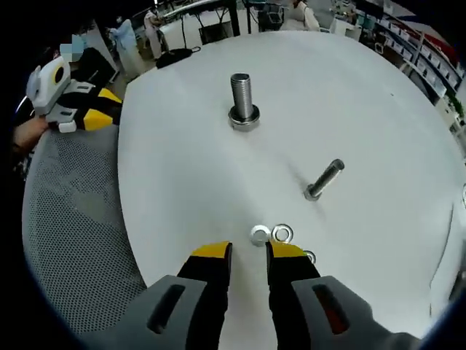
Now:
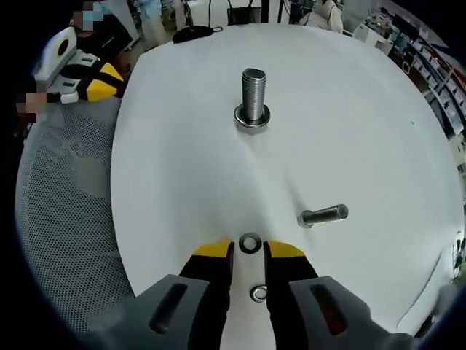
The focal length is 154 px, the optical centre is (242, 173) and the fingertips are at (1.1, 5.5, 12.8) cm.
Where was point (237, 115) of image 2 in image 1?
[231, 116]
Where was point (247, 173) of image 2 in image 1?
[250, 164]
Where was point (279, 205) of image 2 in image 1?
[285, 186]
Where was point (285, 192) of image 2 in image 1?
[287, 174]
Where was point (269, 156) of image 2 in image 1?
[265, 147]
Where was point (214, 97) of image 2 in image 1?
[207, 107]
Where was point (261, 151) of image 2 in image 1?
[257, 144]
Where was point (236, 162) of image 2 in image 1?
[238, 157]
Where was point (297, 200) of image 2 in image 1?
[300, 179]
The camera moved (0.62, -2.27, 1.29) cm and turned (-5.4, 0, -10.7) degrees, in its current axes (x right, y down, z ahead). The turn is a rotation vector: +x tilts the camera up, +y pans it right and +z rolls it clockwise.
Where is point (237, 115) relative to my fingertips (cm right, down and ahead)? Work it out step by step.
In image 1: (231, 116)
Lens distortion: small
With the camera's turn undone = (231, 116) rotated by (5.4, 0, 10.7) degrees = (243, 98)
Disparity in y = 98 − 115 = -17 px
Pixels from centre = 98 − 173 = -75 px
Depth = (focal length × move down − pixels from centre × move ahead) ÷ disparity = (154 × (-2.27) − (-75) × 1.29) ÷ (-17) = (-349.58 − (-96.75)) ÷ (-17) = -252.83 ÷ (-17) = 14.9 cm
Right of the camera ≈ -0.5 cm
Down from the camera ≈ -5.9 cm
Offset = (right, down, depth) − fingertips = (-0.5, -5.9, 14.9) − (1.1, 5.5, 12.8) = (-1.6, -11.4, 2.1) cm
Between the fingers? no
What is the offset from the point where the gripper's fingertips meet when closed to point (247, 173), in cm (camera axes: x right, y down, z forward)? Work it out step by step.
In image 1: (250, 164)
Lens distortion: small
With the camera's turn undone = (250, 164) rotated by (5.4, 0, 10.7) degrees = (253, 151)
Disparity in y = 151 − 173 = -22 px
Pixels from centre = 151 − 173 = -22 px
Depth = (focal length × move down − pixels from centre × move ahead) ÷ disparity = (154 × (-2.27) − (-22) × 1.29) ÷ (-22) = (-349.58 − (-28.38)) ÷ (-22) = -321.2 ÷ (-22) = 14.6 cm
Right of the camera = (x − centre x) × depth ÷ focal length = (247 − 242) × 14.6 ÷ 154 = 0.5 cm
Down from the camera = (y − centre y) × depth ÷ focal length = (173 − 173) × 14.6 ÷ 154 = 0.0 cm
Offset = (right, down, depth) − fingertips = (0.5, 0.0, 14.6) − (1.1, 5.5, 12.8) = (-0.6, -5.5, 1.8) cm
Between the fingers? no
